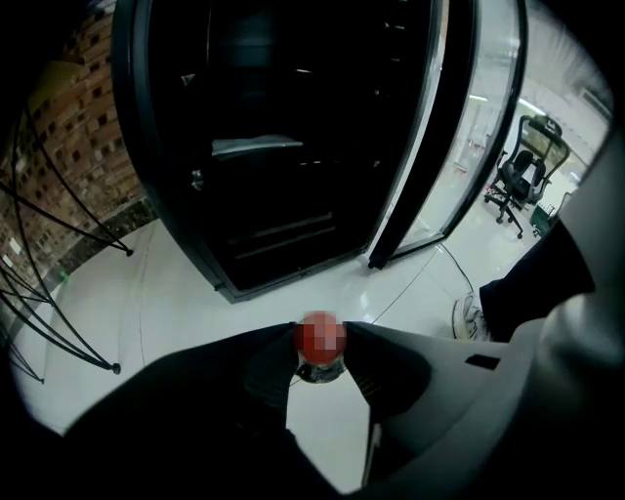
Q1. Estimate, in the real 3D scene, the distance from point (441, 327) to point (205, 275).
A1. Roughly 58.5cm.

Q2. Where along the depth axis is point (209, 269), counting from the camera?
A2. 21.3cm from the camera.

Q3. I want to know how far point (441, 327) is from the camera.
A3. Looks like 30.9cm.

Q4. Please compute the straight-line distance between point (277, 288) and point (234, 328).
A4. Just about 14.9cm.

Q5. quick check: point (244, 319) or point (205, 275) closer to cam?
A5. point (205, 275)

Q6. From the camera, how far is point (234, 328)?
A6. Around 30.9cm.

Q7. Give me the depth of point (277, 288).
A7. Point (277, 288) sits about 37.8cm away.

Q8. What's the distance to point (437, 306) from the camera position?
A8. It's 34.7cm away.

